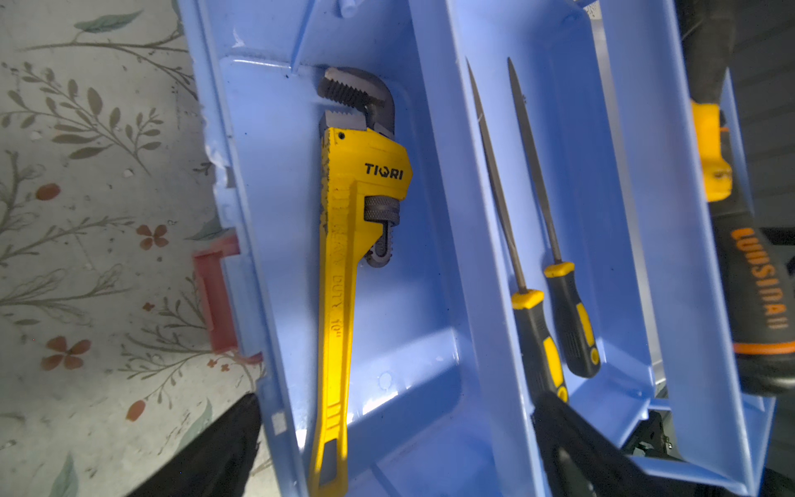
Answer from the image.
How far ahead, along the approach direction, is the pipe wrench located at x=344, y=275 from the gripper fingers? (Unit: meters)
~0.087 m

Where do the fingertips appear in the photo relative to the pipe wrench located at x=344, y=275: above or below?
below

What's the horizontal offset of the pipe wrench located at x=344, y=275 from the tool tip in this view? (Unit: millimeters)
32 mm left

